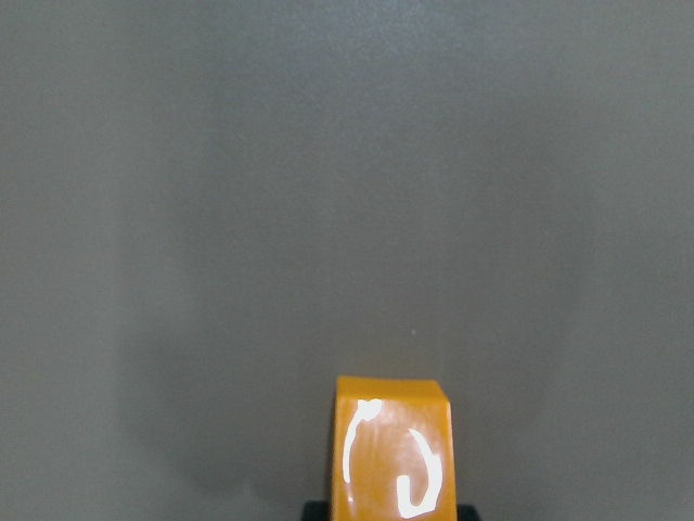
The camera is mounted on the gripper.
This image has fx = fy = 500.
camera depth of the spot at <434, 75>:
5.8 inches
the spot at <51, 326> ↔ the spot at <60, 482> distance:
1.9 inches
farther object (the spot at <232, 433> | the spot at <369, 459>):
the spot at <232, 433>
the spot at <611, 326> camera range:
6.1 inches
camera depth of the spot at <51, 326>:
5.9 inches
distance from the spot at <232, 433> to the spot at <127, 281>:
2.2 inches
